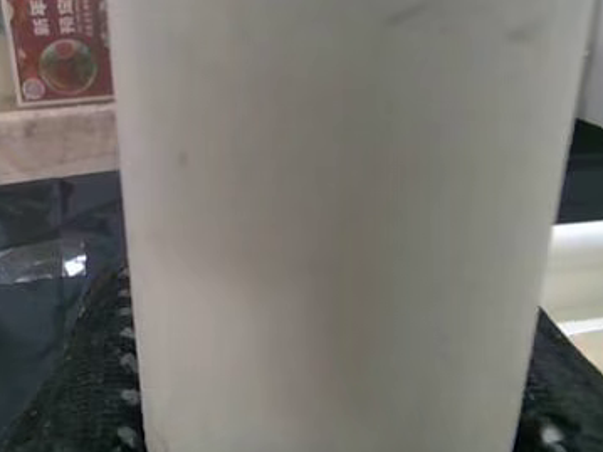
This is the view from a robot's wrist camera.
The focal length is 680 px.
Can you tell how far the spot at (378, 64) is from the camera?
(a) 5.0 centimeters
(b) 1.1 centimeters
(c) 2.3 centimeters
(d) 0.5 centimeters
(a) 5.0 centimeters
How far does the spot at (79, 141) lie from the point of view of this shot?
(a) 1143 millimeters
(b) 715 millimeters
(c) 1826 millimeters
(a) 1143 millimeters
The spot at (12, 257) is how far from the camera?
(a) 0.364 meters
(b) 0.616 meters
(b) 0.616 meters
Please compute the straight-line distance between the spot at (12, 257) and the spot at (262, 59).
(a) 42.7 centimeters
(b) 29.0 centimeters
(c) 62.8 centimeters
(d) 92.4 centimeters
(c) 62.8 centimeters
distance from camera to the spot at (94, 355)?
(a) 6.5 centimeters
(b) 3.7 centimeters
(a) 6.5 centimeters
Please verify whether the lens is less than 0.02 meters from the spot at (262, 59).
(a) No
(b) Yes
(a) No
